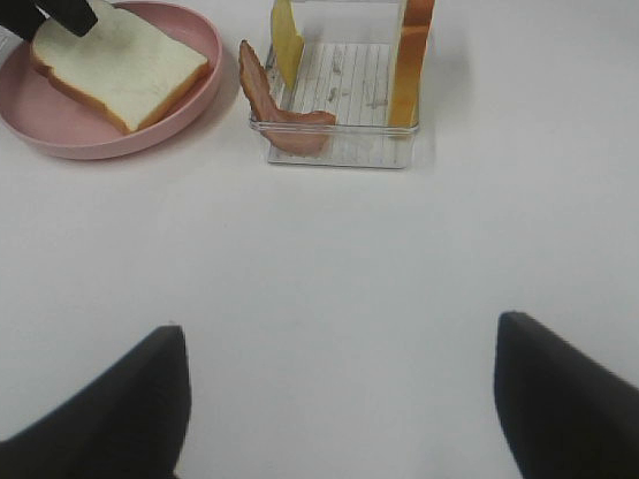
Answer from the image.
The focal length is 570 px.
Where along the depth axis is point x=234, y=343, counting from the camera?
0.385 m
Along the viewing direction, how far away is point x=417, y=84?
0.440 m
Please tell me the depth of point x=512, y=115 as seen from the camera.
0.496 m
